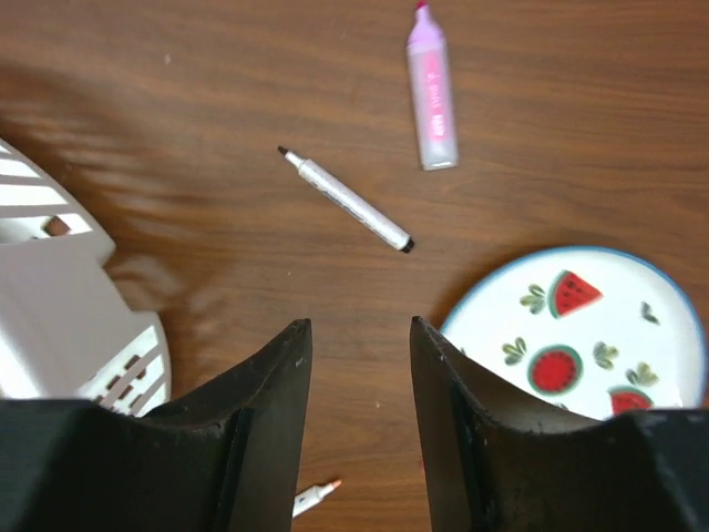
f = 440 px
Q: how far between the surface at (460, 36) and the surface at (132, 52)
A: About 20.9 cm.
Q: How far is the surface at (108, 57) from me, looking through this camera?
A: About 27.4 cm.
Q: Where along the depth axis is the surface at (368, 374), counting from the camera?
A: About 32.9 cm.
